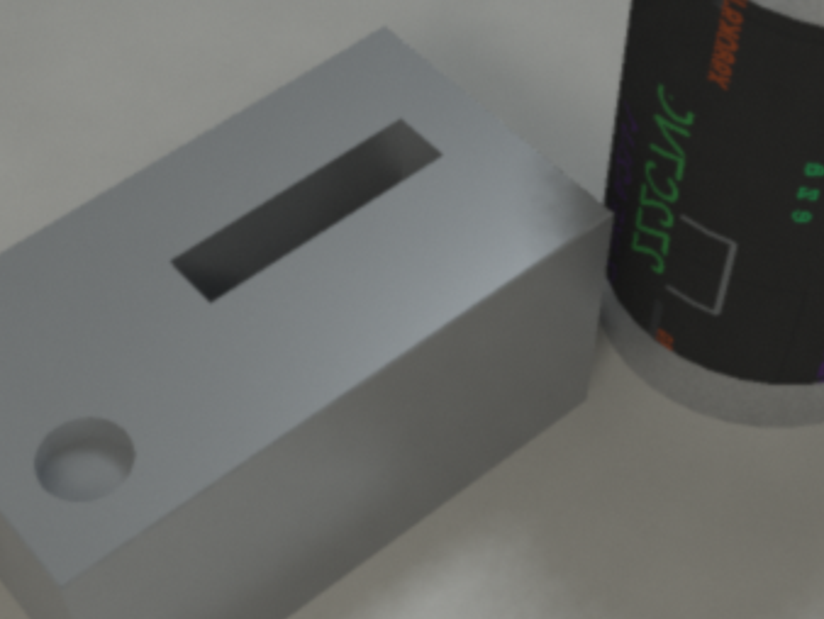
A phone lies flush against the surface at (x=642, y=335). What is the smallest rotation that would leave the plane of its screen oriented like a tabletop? roughly 89°
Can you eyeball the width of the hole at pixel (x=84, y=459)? roughly 0.016 m
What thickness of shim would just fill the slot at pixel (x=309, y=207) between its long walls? roughly 0.012 m
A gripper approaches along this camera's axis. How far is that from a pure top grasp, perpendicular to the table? roughly 38°
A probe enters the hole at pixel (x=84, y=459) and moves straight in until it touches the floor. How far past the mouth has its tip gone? roughly 0.006 m
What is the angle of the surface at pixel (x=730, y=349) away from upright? roughly 0°
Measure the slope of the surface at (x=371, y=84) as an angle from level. roughly 0°
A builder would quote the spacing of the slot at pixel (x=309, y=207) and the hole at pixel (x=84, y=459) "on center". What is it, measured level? roughly 0.062 m
